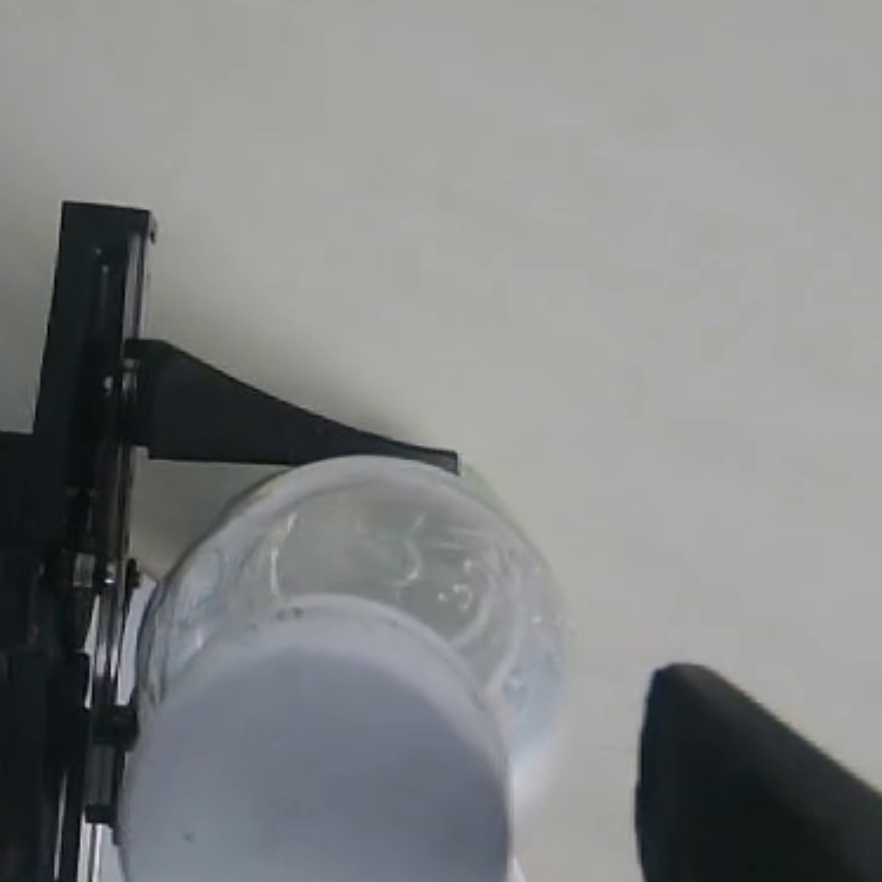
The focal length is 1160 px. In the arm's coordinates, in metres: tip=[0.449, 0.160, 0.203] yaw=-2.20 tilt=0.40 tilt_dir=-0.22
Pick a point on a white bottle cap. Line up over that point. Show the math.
White bottle cap: at (314, 824)
Where the gripper would land: (335, 756)
Gap right in the image ≈ -0.001 m
Gap up in the image ≈ -0.006 m
Image right, in the arm's axes = (cos(yaw), sin(yaw)) = (cos(-2.20), sin(-2.20)) = (-0.589, -0.808)
Image up, in the arm's axes = (-sin(yaw), cos(yaw)) = (0.808, -0.589)
Move = gap right × image right + gap up × image up = -0.001 × (-0.589, -0.808) + (-0.006) × (0.808, -0.589) = (-0.004, 0.004) m
Target = tip + move = (0.449, 0.160) + (-0.004, 0.004) = (0.445, 0.164) m
Distance to move = √((-0.004)² + 0.004²) = 0.006 m
Lined up before moving (within 0.02 m)? 0.006 < 0.02, so yes
